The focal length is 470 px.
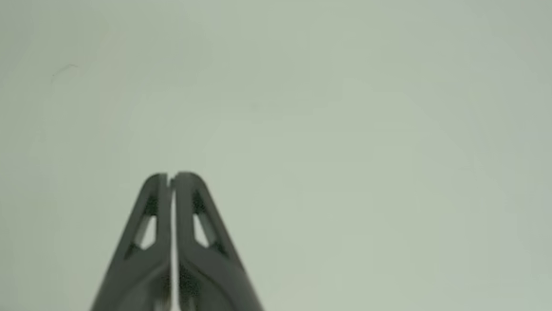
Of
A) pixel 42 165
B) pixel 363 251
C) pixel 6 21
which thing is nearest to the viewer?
pixel 6 21

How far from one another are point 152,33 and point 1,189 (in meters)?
0.310

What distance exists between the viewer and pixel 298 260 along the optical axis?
0.744 meters

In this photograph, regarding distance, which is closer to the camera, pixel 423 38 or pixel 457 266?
pixel 423 38

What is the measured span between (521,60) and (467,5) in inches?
4.29

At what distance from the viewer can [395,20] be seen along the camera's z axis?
23.41 inches

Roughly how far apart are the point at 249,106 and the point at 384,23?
0.185 metres

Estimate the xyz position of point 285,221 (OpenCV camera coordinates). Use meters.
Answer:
(0.011, 0.096, 0.704)

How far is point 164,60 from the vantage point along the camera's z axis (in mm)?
553

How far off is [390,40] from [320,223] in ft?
0.897

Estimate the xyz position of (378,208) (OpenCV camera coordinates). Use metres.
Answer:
(0.142, 0.075, 0.723)

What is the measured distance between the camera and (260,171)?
0.655 meters

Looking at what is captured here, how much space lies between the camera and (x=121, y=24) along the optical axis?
0.521m

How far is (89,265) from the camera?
2.208 ft

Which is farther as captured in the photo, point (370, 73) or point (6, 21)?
point (370, 73)

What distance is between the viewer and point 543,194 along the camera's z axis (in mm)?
764

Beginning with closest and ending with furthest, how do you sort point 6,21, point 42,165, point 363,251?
point 6,21 → point 42,165 → point 363,251

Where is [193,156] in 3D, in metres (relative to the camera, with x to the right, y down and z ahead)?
(-0.111, 0.002, 0.621)

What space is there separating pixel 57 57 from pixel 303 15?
300 millimetres

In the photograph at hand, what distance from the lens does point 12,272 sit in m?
0.654

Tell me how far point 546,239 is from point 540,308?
15.3cm

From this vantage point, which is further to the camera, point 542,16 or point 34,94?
point 542,16

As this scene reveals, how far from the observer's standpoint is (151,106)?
57.7 centimetres
